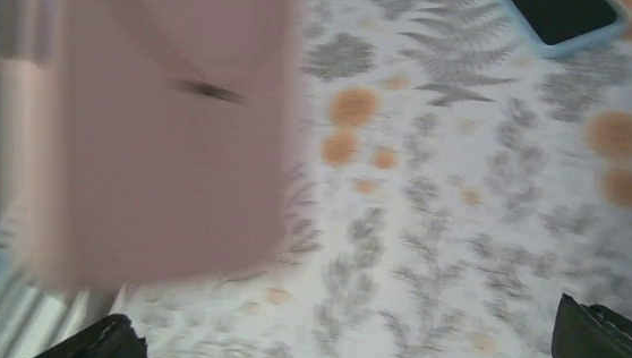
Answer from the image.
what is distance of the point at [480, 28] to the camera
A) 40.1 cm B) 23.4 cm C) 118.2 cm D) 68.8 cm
A
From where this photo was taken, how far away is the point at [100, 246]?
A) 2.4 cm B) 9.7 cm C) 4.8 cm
B
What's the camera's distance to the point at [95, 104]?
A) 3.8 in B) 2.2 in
A
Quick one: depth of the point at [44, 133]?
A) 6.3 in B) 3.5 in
B
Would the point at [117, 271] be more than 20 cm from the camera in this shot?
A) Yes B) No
B
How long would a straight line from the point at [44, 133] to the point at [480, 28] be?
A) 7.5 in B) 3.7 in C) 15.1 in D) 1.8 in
C
